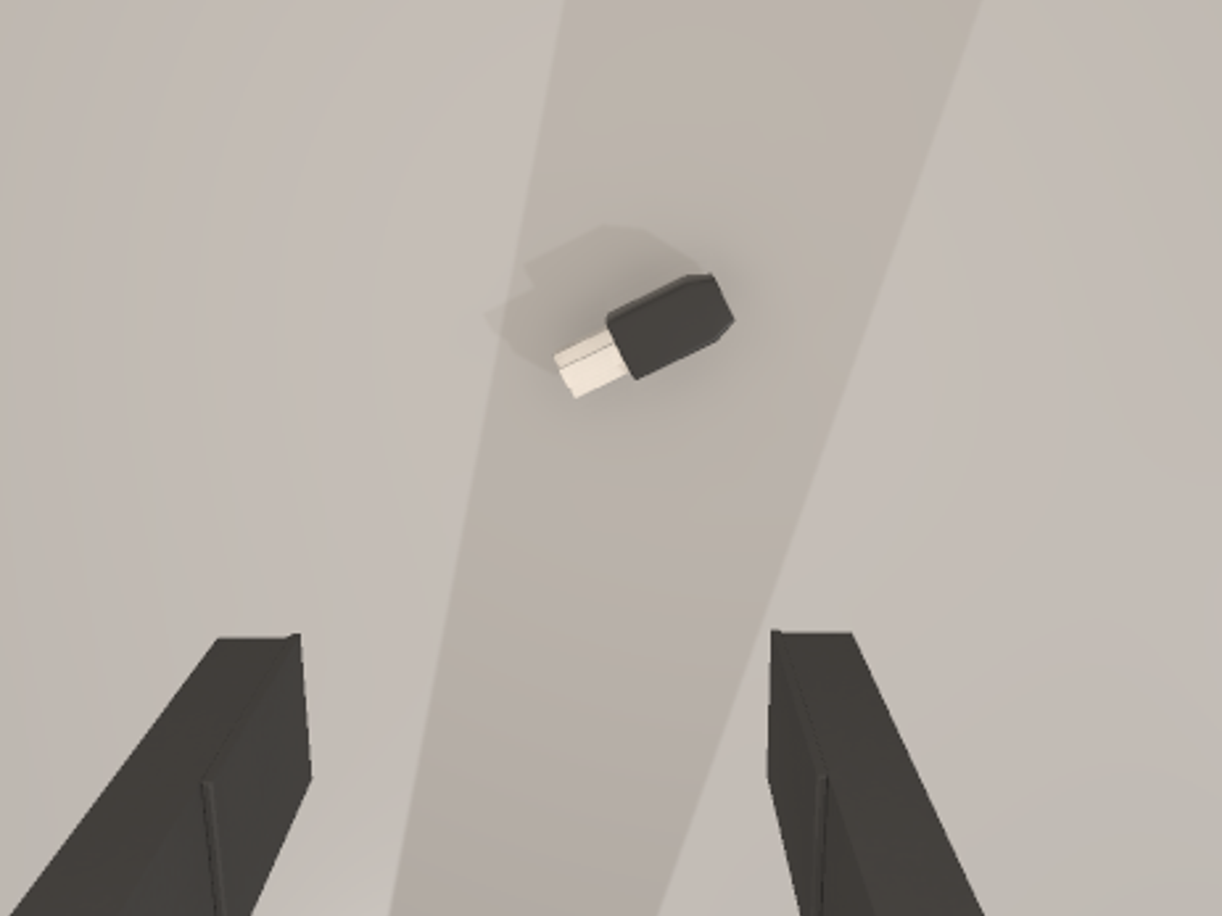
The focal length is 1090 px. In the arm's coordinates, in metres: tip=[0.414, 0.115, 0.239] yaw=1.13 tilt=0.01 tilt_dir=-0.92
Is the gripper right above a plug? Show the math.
Plug: pixel (647, 333)
Spot straight below the gripper: (578, 387)
Offset right in the image ~ 0.017 m
Offset up in the image ~ 0.016 m
Image right, in the arm's axes = (cos(yaw), sin(yaw)) = (cos(1.13), sin(1.13)) = (0.427, 0.904)
Image up, in the arm's axes = (-sin(yaw), cos(yaw)) = (-0.904, 0.427)
Move = offset right * image right + offset up * image up = 0.017 * (0.427, 0.904) + 0.016 * (-0.904, 0.427) = (-0.007, 0.022) m
New position = tip + move = (0.414, 0.115) + (-0.007, 0.022) = (0.407, 0.137) m
Distance to move = sqrt((-0.007)**2 + 0.022**2) = 0.023 m
Lined up (within 0.02 m)? 0.023 >= 0.02, so no
